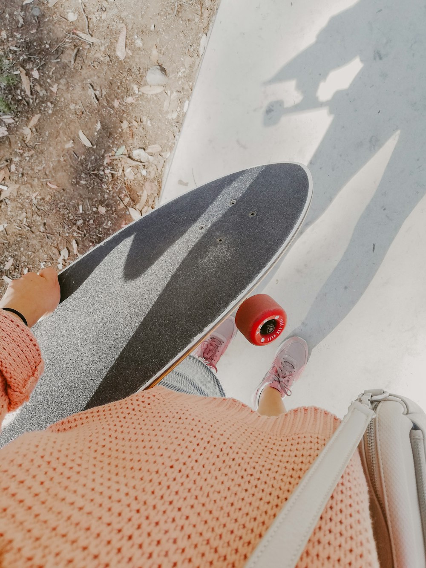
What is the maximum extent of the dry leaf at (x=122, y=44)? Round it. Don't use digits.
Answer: Four inches
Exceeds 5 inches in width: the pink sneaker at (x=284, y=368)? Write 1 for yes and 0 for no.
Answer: 0
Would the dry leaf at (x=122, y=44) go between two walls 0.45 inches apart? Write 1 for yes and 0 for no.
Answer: 0
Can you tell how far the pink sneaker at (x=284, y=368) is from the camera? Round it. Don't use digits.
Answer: Thirty-eight inches
